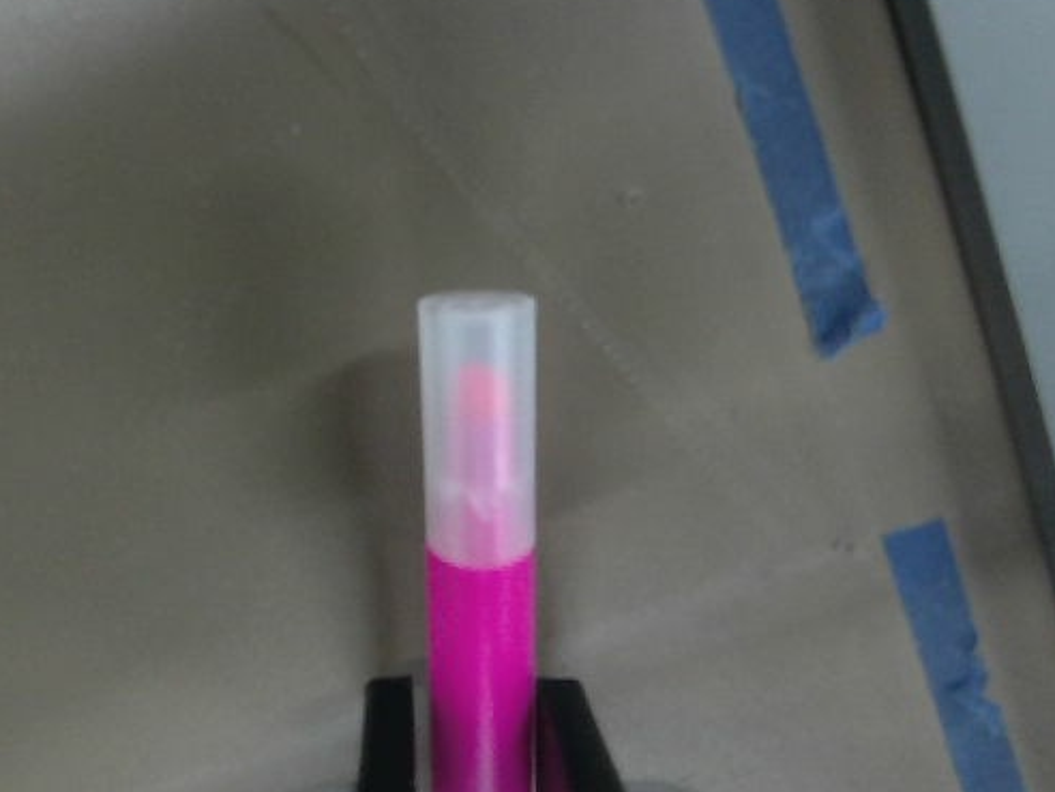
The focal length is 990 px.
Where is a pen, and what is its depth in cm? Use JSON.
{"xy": [472, 335], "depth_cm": 14.0}
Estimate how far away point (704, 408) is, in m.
0.15
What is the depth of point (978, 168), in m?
0.14
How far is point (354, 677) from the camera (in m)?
0.16
